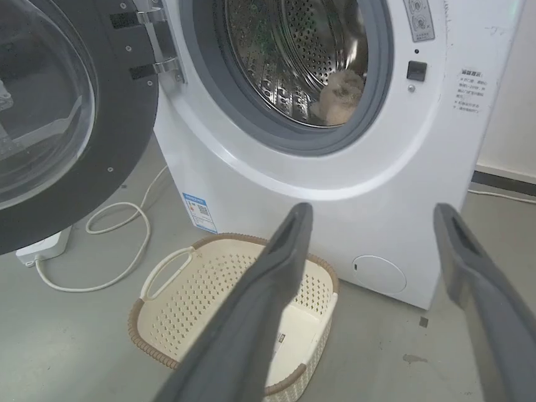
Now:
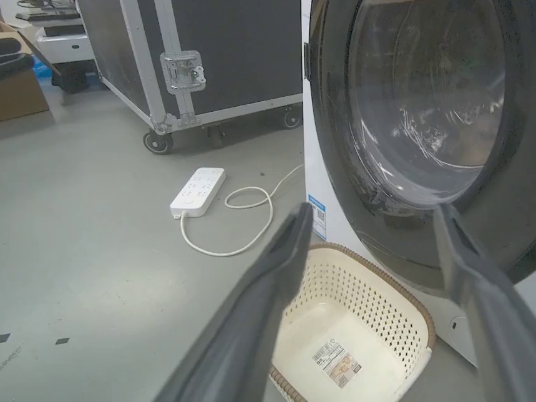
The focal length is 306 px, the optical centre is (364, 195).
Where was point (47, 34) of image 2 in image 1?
out of view
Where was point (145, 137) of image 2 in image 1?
out of view
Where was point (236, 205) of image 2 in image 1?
[101, 229]
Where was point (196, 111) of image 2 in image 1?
[10, 134]
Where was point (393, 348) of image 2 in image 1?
[310, 307]
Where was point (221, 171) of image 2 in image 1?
hidden
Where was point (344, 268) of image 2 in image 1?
[241, 253]
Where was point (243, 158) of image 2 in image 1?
hidden
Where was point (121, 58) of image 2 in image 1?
out of view
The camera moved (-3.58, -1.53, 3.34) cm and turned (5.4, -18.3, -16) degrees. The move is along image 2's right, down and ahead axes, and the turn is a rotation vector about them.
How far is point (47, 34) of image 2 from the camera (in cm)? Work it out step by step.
In image 1: out of view, so can't triangulate
Depth by eye ≈ 153.2 cm
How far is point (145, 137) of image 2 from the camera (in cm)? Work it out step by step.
In image 1: out of view, so can't triangulate
Depth by eye ≈ 117.0 cm
